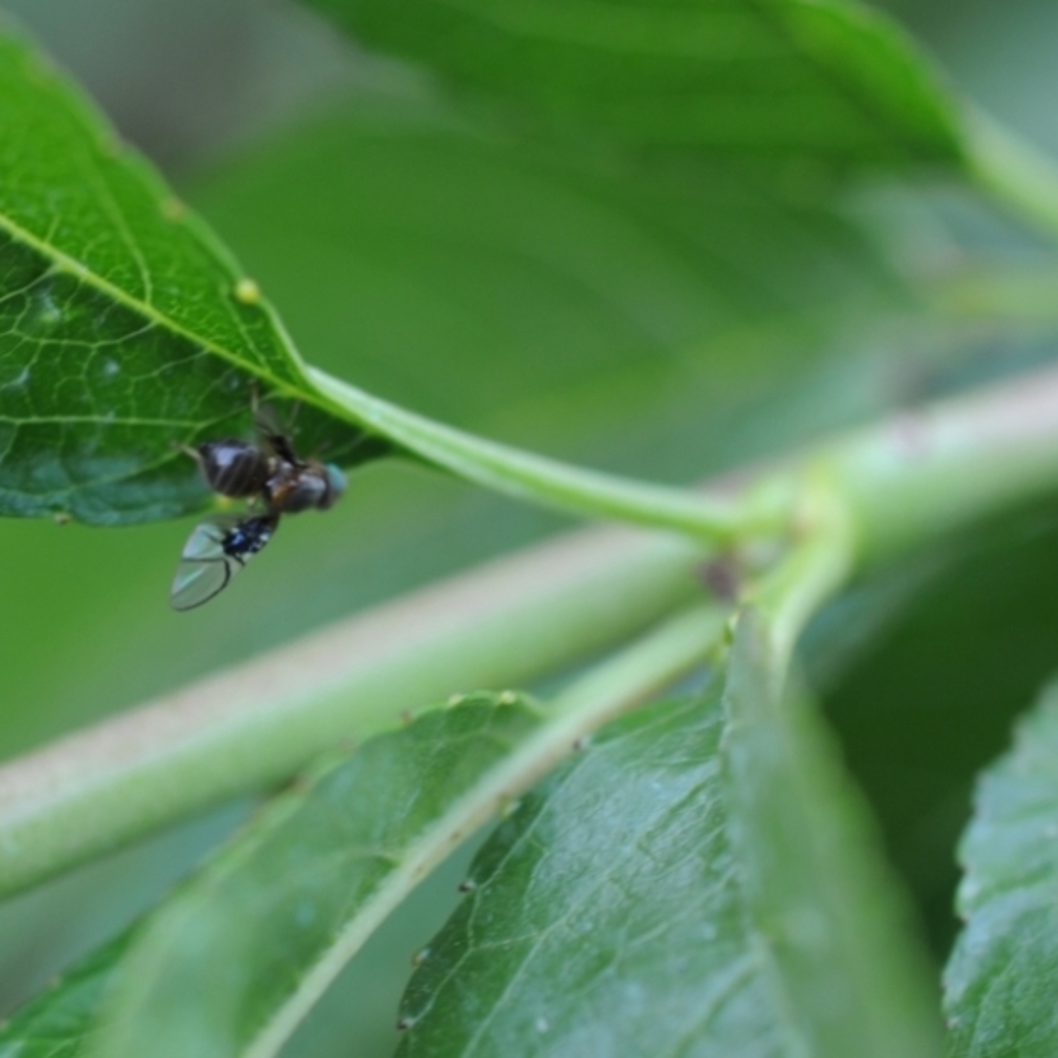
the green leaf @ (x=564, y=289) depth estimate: 8.7 centimeters.
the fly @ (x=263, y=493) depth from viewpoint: 5.8 centimeters.
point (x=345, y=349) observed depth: 8.6 centimeters.
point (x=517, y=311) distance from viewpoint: 8.7 centimeters.
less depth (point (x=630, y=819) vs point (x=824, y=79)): Point (x=630, y=819).
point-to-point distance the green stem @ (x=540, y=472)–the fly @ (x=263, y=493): 0.8 centimeters.
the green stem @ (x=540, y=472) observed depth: 5.5 centimeters.
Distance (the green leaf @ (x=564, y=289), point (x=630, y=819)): 4.1 centimeters.
